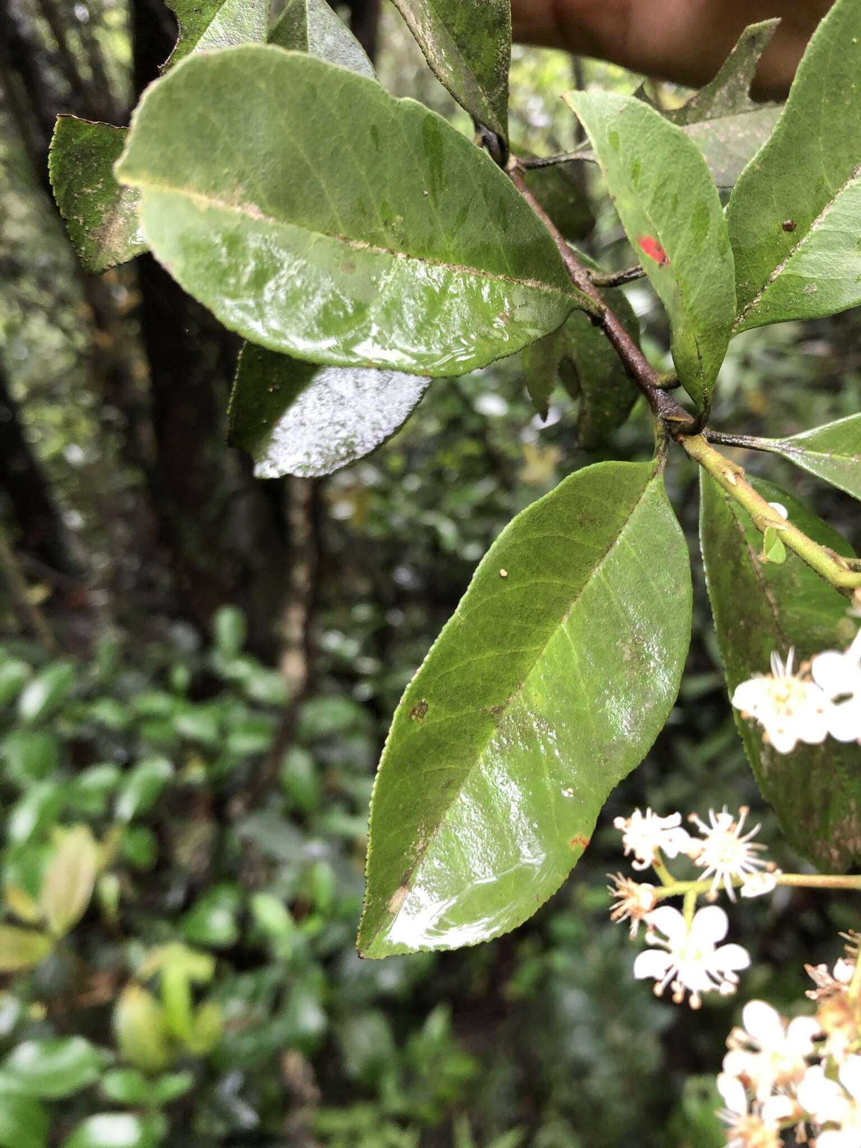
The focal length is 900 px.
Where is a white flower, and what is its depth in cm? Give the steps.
Location: (690, 954)
Edge pixels: (647, 940), (746, 967)
Span in pixels = sqrt((746 - 647)^2 + (967 - 940)^2) = 103 px
Actual span ≈ 1.3 cm
Depth = focal length * actual span / span in pixels = 900 * 1.3 / 103 = 11.4 cm
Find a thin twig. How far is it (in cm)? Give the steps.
Location: (612, 323)
Edge pixels: (509, 166), (688, 433)
Span in pixels = sqrt((688 - 509)^2 + (433 - 166)^2) = 321 px
Actual span ≈ 4.3 cm
Depth = focal length * actual span / span in pixels = 900 * 4.3 / 321 = 12.1 cm
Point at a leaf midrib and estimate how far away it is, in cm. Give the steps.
Location: (507, 707)
Edge pixels: (365, 948), (654, 473)
Span in pixels = sqrt((654 - 365)^2 + (948 - 473)^2) = 556 px
Actual span ≈ 6.6 cm
Depth = focal length * actual span / span in pixels = 900 * 6.6 / 556 = 10.7 cm
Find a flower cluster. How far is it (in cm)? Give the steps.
Location: (690, 927)
Edge pixels: (690, 815), (690, 1003)
Span in pixels = 1003 - 815 = 188 px
Actual span ≈ 2.4 cm
Depth = focal length * actual span / span in pixels = 900 * 2.4 / 188 = 11.5 cm
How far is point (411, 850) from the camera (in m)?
0.102
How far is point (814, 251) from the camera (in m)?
0.111
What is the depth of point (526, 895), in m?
0.103
